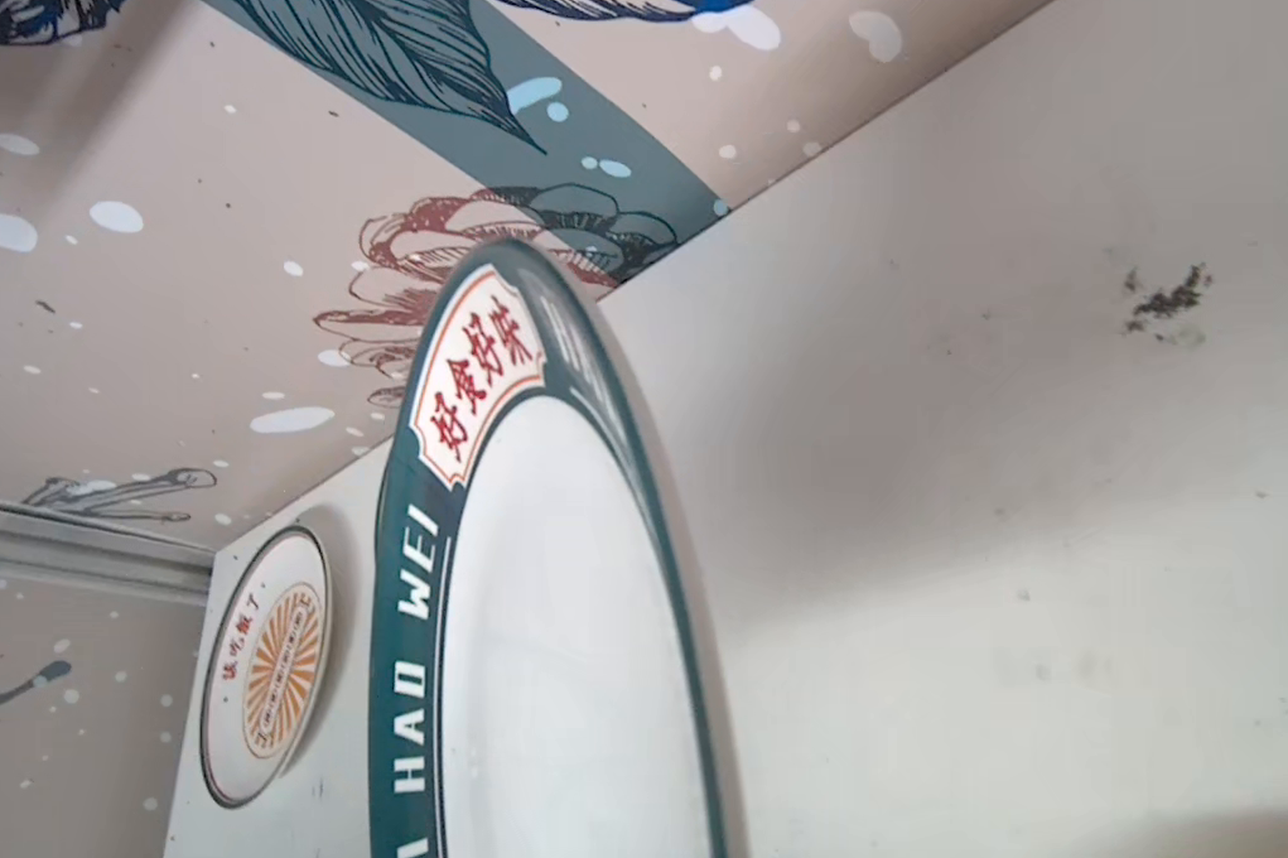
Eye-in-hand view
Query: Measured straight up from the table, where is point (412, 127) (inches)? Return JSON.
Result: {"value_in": 5.0}
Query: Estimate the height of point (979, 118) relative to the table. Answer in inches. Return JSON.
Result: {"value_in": 0.0}
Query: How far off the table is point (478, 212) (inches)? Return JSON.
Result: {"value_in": 2.9}
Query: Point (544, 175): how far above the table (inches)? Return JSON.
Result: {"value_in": 2.6}
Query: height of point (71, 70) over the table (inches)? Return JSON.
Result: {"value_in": 9.5}
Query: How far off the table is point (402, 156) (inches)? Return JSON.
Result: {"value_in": 4.7}
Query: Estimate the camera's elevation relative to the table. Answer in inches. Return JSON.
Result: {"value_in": 11.1}
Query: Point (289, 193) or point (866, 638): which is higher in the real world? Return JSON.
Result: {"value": "point (289, 193)"}
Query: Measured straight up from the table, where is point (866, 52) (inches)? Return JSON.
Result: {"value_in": 0.7}
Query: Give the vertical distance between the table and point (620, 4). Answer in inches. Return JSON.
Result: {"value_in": 4.1}
